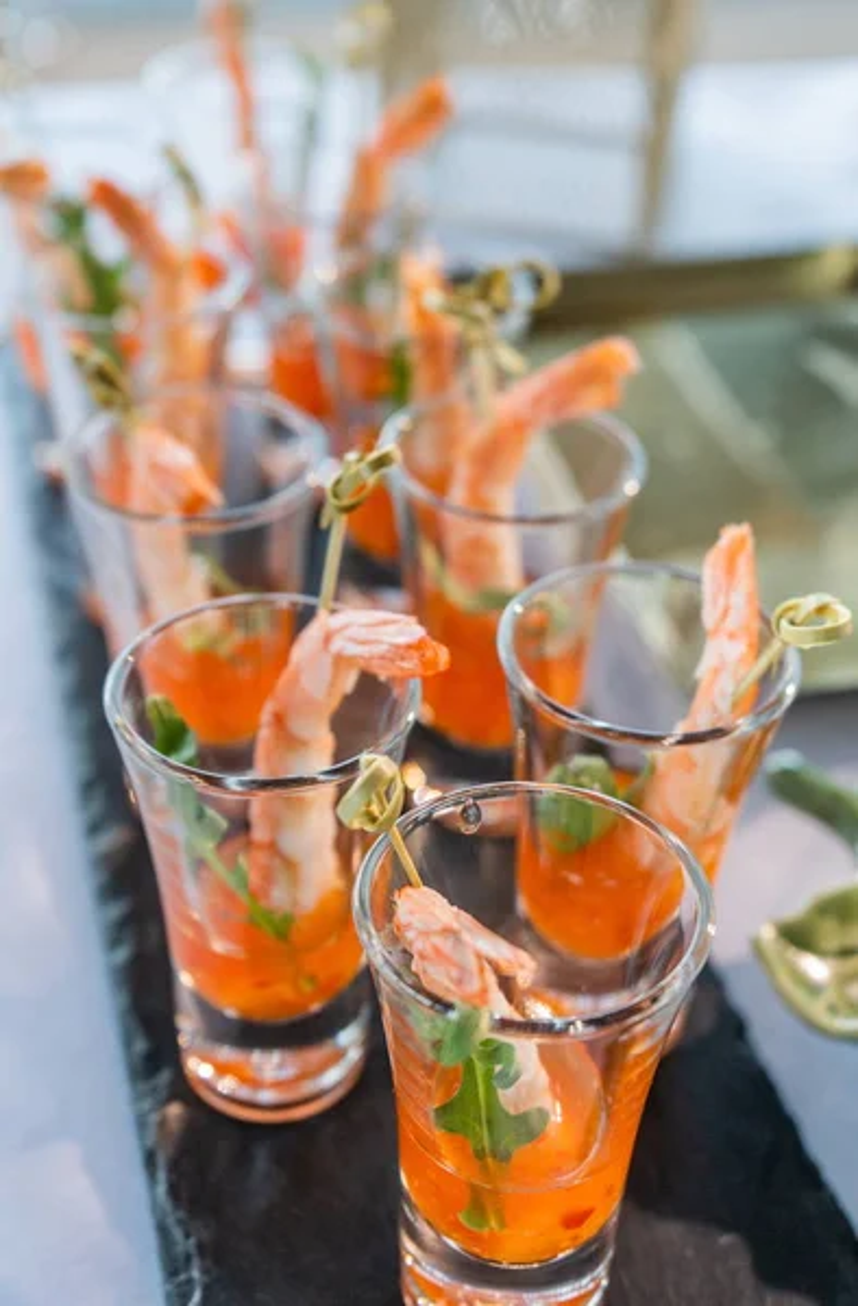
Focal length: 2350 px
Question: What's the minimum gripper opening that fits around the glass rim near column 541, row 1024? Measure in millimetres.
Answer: 49 millimetres

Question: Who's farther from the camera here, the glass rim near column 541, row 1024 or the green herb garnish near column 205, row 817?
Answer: the green herb garnish

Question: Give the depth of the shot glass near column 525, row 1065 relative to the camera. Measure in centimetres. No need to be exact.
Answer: 33 centimetres

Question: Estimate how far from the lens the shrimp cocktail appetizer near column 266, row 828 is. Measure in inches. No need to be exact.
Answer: 14 inches

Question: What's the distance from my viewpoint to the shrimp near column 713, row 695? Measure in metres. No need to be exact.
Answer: 0.38 metres

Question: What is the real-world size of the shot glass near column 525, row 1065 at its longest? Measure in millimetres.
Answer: 76 millimetres

